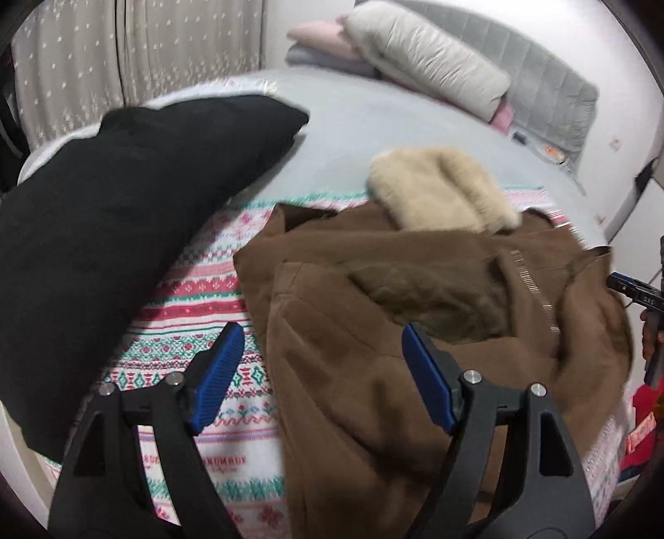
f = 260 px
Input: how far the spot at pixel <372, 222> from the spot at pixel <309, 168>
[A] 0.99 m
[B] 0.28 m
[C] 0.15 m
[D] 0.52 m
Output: C
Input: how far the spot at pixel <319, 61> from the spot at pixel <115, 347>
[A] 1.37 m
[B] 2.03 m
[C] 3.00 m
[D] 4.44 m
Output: A
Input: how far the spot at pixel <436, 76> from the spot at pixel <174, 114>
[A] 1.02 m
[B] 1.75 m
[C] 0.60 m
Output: A
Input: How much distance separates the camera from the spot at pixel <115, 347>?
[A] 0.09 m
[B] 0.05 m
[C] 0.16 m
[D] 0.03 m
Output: C
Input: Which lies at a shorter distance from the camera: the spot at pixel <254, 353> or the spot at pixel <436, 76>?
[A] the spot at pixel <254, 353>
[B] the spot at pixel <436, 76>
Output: A
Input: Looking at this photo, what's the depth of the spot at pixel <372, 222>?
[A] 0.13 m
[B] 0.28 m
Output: B
